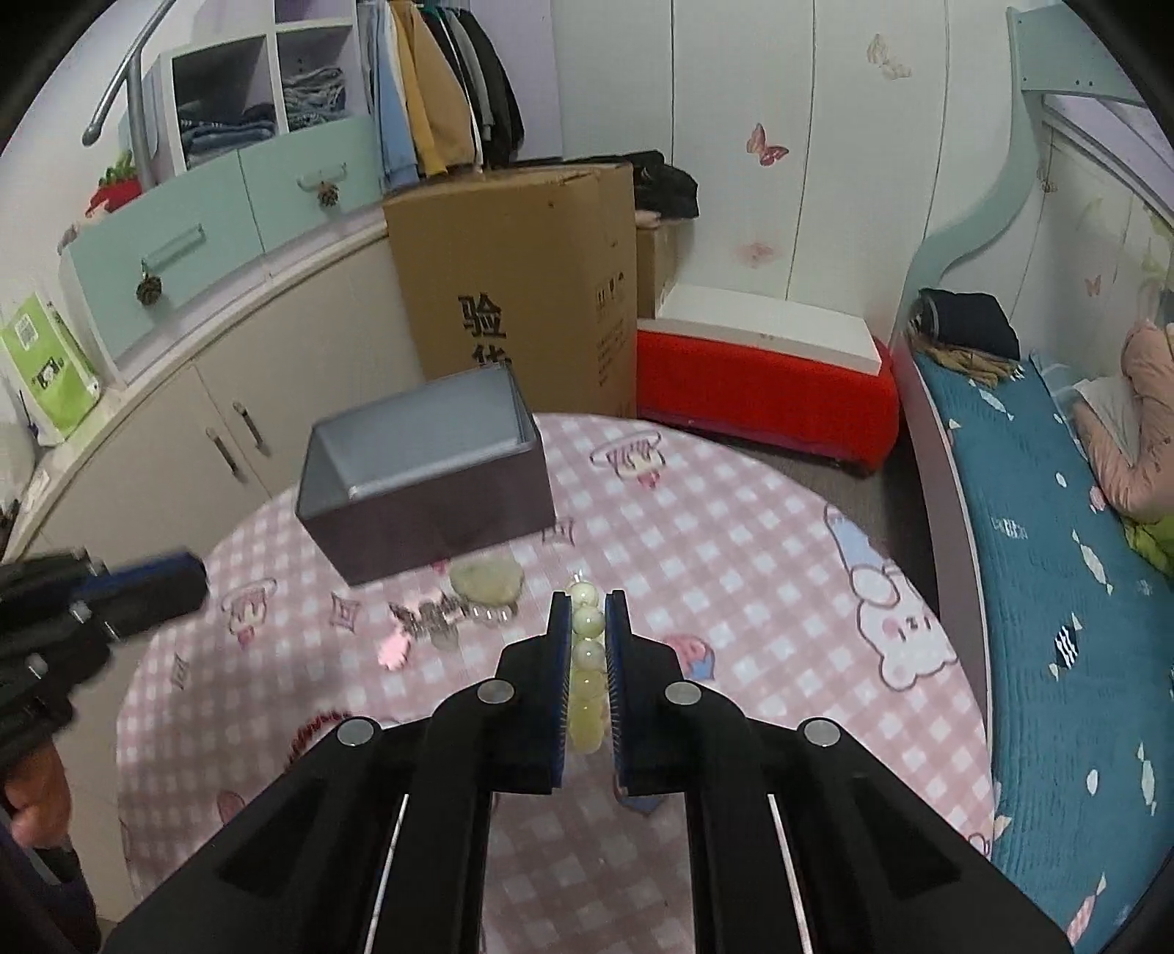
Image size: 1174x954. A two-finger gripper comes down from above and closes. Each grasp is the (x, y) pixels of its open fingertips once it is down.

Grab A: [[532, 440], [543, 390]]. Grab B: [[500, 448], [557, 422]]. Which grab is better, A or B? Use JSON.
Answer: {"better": "B", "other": "finger_hits_object"}

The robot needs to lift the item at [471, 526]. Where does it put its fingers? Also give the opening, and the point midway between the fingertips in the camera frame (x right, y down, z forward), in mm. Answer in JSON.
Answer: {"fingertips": [[293, 515], [361, 488]], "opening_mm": 53, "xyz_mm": [-171, 7, 259]}

